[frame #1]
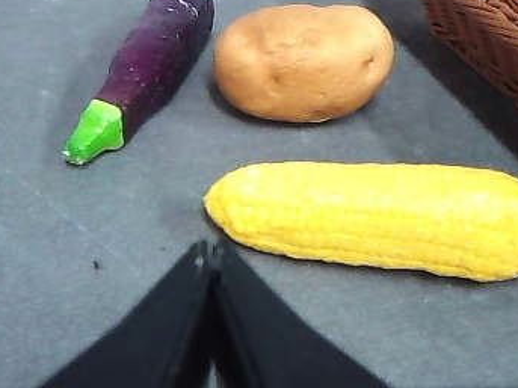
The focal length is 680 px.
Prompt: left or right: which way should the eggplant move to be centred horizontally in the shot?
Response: right

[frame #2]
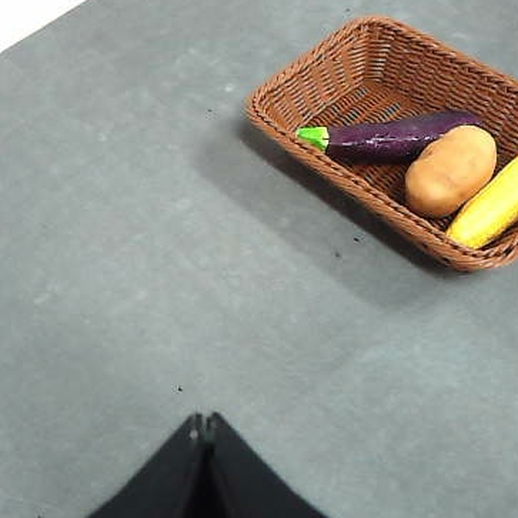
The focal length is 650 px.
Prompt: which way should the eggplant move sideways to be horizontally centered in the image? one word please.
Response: left

